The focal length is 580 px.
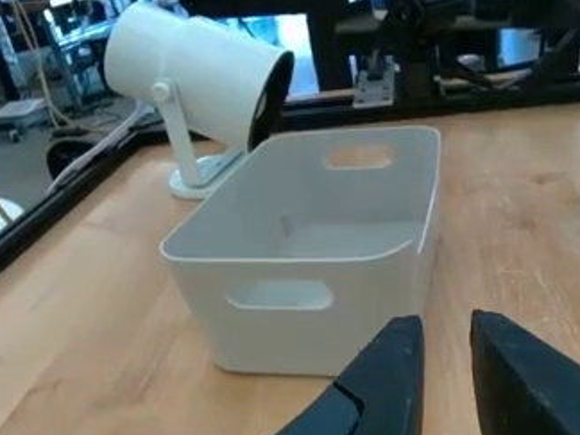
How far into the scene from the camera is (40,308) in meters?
0.475

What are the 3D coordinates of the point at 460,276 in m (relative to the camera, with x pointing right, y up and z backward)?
(0.121, -0.042, -0.397)

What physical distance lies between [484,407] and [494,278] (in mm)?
315

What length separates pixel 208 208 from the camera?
1.254 ft

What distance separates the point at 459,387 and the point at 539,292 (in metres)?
0.102

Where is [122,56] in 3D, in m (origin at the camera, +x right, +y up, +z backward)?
(-0.153, 0.151, -0.577)

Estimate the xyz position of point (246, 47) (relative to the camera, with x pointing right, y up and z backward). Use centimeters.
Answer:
(-3.8, 15.7, -55.1)

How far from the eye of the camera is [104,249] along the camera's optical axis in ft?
1.808

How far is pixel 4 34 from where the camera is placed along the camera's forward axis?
13.775ft

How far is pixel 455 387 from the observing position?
304 millimetres

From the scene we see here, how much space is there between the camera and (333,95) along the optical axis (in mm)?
840

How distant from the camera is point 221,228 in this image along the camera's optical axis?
1.296 feet

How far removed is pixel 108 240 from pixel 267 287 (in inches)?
11.35

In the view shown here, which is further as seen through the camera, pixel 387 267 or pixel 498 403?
pixel 387 267

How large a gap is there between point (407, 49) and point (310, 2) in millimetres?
553

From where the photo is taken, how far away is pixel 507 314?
1.146 feet

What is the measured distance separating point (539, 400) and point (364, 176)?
0.379 metres

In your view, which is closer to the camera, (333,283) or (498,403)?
(498,403)

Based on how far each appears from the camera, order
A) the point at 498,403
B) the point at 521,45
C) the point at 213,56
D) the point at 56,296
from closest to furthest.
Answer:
the point at 498,403, the point at 56,296, the point at 213,56, the point at 521,45

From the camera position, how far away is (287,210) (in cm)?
46.7

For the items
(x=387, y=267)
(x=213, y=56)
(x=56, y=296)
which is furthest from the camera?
(x=213, y=56)

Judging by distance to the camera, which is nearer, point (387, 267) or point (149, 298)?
point (387, 267)

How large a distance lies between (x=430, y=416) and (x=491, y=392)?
0.221m
